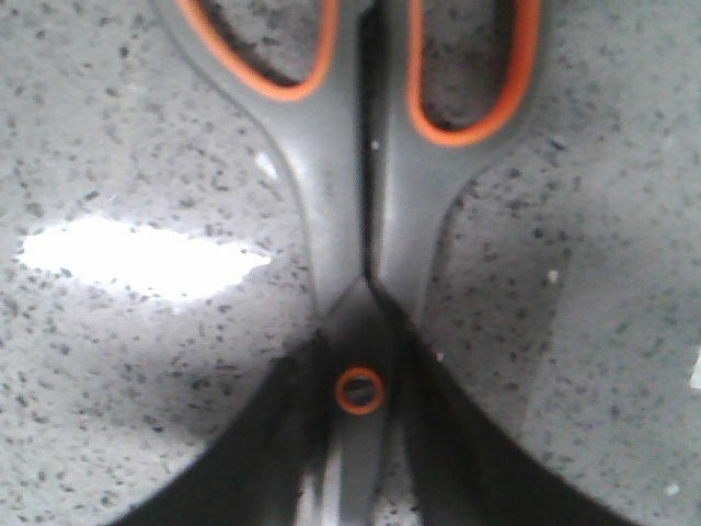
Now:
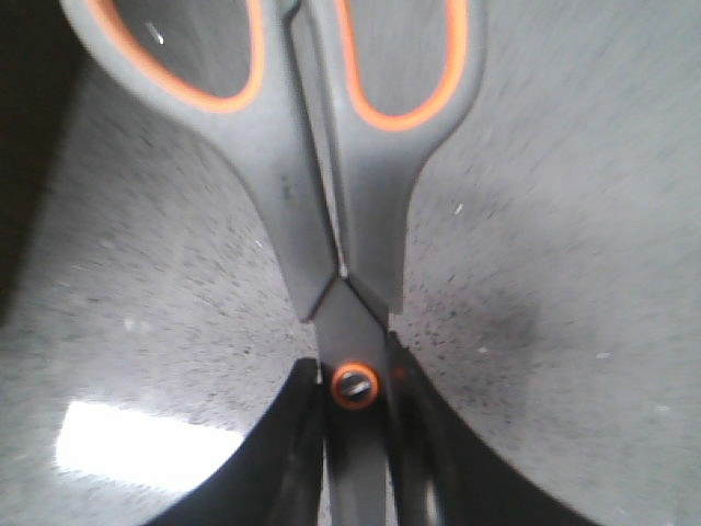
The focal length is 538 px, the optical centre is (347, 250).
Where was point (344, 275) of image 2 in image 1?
moved
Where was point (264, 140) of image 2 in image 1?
moved
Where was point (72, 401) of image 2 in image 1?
out of view
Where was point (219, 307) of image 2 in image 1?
[33, 398]
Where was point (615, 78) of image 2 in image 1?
out of view
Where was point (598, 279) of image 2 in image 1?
out of view
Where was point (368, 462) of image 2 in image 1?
moved
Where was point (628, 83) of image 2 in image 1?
out of view
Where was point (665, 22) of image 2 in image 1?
out of view
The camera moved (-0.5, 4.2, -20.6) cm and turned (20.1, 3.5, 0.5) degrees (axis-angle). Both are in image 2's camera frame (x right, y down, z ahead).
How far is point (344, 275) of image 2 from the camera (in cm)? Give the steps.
Same point in image 1: it moved, so can't triangulate
Depth ≈ 12.1 cm
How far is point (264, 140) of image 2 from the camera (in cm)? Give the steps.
Same point in image 1: it moved, so can't triangulate
Depth ≈ 10.0 cm
